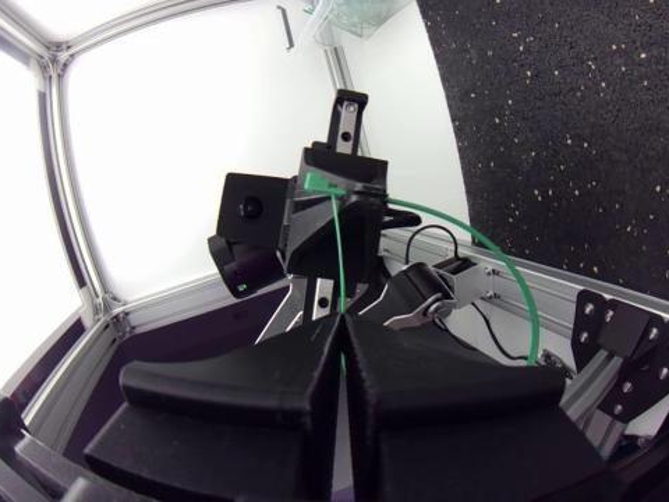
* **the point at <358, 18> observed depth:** 0.446 meters
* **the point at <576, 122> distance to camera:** 0.238 meters
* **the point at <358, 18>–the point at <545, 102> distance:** 0.359 meters
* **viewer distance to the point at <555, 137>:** 0.273 meters
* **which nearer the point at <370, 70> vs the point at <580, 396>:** the point at <580, 396>
